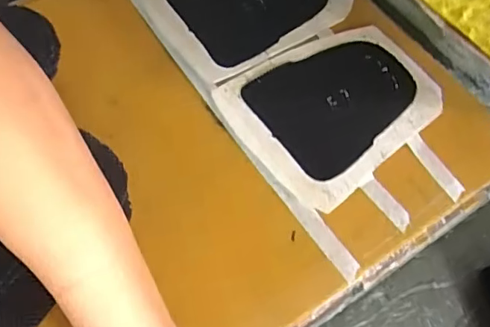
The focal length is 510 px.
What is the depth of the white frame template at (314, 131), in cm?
42.9
